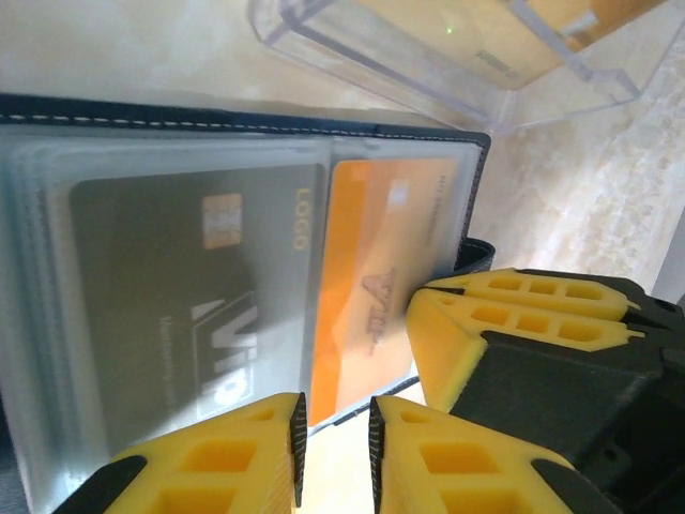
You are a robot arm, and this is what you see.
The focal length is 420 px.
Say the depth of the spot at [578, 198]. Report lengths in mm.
Maybe 247 mm.

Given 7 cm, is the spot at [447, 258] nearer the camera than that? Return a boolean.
False

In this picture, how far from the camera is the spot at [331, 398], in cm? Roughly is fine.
Its depth is about 14 cm.

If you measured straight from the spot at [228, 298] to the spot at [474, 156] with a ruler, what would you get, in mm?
104 mm or so.

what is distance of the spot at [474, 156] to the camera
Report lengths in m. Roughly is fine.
I'd estimate 0.15 m.

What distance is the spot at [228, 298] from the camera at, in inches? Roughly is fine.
4 in from the camera.

